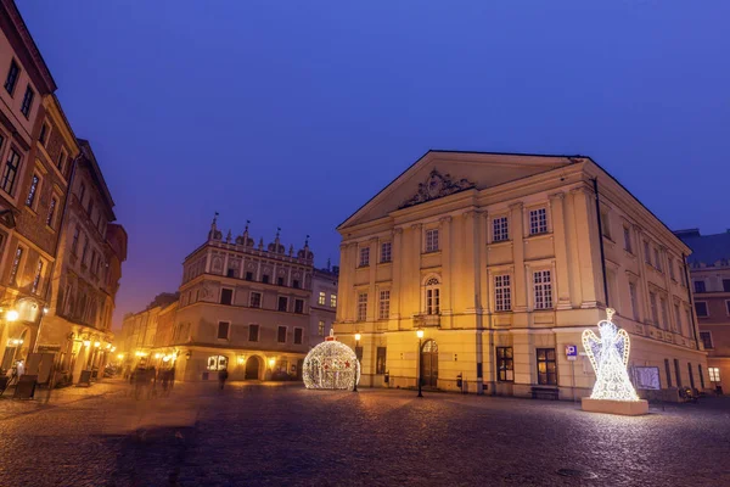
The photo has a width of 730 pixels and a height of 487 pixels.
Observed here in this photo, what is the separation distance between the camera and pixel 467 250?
31.2m

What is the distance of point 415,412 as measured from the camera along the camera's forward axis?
16.7m

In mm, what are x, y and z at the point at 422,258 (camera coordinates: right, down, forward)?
(4447, 1170, 33938)

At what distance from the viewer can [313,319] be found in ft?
191

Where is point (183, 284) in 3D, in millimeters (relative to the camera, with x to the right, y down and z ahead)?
(-24669, 5528, 59812)

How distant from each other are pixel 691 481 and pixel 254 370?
165ft

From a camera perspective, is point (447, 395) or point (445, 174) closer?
point (447, 395)

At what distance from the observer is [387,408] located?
1783 centimetres

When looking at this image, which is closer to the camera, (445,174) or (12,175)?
(12,175)

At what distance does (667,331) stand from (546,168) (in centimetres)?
1723

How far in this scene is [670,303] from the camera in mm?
36844

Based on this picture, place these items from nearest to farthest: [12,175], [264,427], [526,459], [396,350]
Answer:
[526,459] < [264,427] < [12,175] < [396,350]

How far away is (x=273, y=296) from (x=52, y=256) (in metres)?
33.1

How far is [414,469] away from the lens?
24.9 feet

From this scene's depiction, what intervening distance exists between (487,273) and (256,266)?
32.9 m

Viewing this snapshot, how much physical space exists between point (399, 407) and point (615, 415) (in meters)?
8.34

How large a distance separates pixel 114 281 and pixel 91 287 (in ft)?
62.7

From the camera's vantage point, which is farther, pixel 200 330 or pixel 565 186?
pixel 200 330

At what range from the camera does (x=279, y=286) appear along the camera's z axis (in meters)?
55.8

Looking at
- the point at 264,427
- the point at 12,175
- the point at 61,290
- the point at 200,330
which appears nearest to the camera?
the point at 264,427

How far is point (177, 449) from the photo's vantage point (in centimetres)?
863

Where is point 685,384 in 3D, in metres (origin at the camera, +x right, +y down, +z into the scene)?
(25.69, 11.26, 35.34)

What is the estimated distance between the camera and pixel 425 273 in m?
33.5
